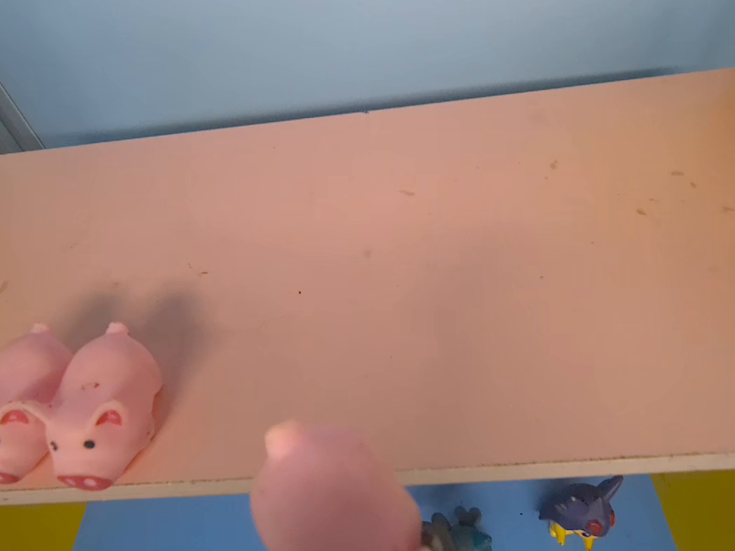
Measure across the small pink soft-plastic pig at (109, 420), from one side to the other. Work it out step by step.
True size ≈ 3.5 cm
Edge pixels: (64, 373), (139, 451)
Apparent size = √((139 - 64)² + (451 - 373)²) = 108 px
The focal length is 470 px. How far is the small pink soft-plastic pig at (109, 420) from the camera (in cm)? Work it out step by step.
Distance = focal length · true size / apparent size = 470 · 3.5 / 108 = 15.2 cm
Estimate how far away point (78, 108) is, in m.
0.421
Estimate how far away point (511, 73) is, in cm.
35.9
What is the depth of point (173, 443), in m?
0.163
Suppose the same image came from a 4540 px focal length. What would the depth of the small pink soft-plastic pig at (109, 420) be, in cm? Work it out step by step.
Distance = focal length · true size / apparent size = 4540 · 3.5 / 108 = 147.1 cm
